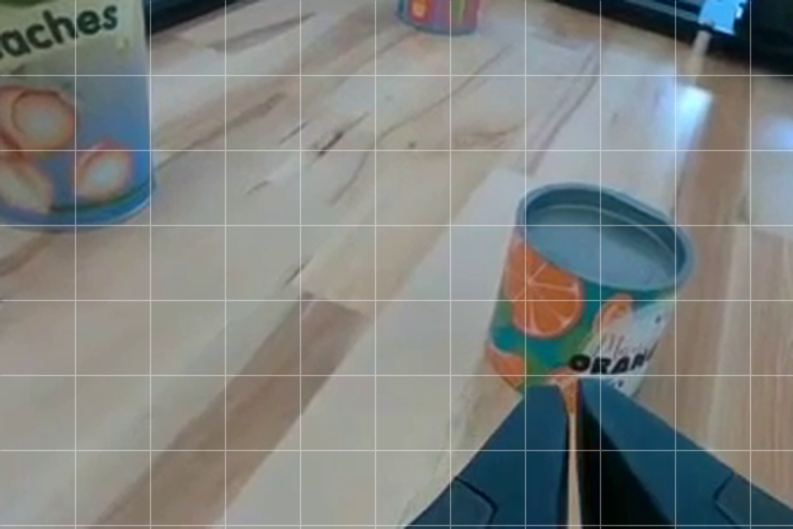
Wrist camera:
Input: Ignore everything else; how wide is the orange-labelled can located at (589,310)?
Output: The orange-labelled can located at (589,310): about 5.9 centimeters.
